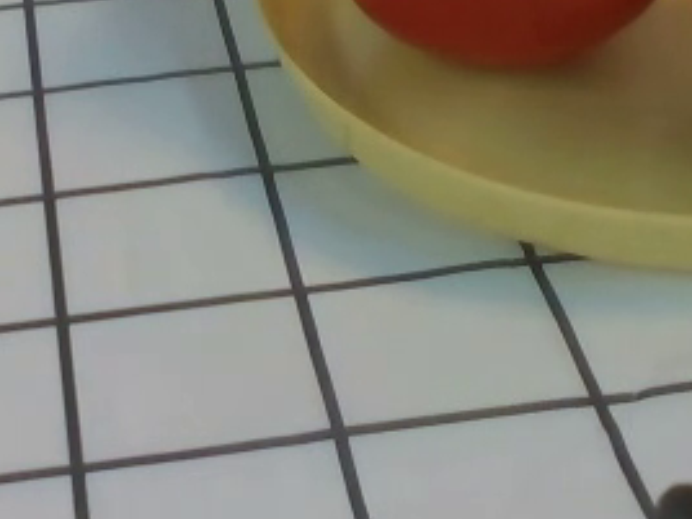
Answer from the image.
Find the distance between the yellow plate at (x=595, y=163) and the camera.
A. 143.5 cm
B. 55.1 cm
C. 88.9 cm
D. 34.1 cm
D.

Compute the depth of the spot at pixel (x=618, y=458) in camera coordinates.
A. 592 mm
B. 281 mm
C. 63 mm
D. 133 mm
B.

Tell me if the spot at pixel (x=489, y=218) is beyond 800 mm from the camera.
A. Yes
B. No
B.

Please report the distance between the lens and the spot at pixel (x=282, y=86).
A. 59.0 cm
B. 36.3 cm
B.

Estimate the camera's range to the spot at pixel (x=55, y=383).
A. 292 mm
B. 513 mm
A.

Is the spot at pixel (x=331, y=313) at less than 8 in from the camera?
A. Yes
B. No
B.

